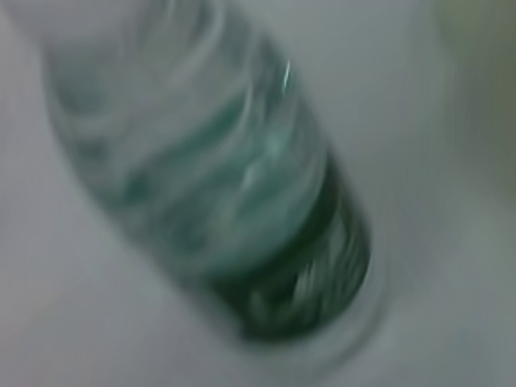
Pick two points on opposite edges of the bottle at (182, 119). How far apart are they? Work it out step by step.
Actual size ~ 5.6 cm
Edge pixels: (97, 202), (267, 39)
Apparent size = sqrt((267 - 97)**2 + (202 - 39)**2) = 236 px
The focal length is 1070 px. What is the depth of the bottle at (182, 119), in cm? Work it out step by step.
Depth = focal length * actual size / apparent size = 1070 * 5.6 / 236 = 25.4 cm
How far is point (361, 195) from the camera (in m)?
0.374
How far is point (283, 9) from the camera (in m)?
0.425
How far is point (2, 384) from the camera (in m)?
0.365
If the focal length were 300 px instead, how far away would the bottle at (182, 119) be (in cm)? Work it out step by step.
Depth = focal length * actual size / apparent size = 300 * 5.6 / 236 = 7.1 cm
